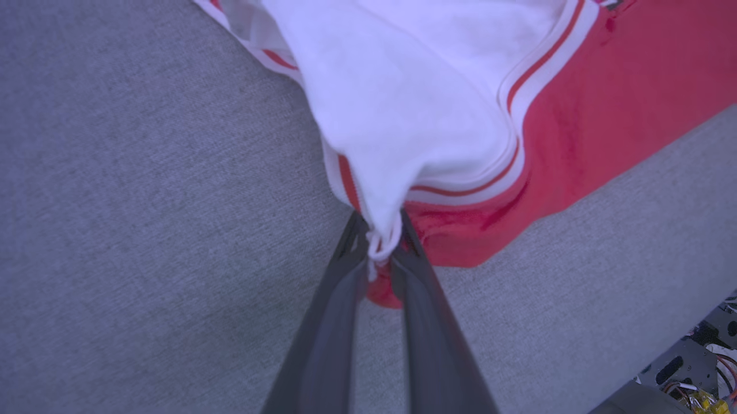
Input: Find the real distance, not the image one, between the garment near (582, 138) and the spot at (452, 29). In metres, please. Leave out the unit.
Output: 0.080
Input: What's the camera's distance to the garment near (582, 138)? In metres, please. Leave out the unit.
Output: 0.130
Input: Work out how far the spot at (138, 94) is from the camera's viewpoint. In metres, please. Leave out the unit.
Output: 0.110
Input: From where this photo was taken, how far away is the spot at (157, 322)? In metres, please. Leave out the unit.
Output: 0.114
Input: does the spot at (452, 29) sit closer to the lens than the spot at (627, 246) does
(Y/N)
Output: Y
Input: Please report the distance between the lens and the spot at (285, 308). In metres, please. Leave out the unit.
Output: 0.120
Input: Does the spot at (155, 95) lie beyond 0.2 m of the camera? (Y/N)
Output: N
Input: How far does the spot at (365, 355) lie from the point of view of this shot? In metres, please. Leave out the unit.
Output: 0.127
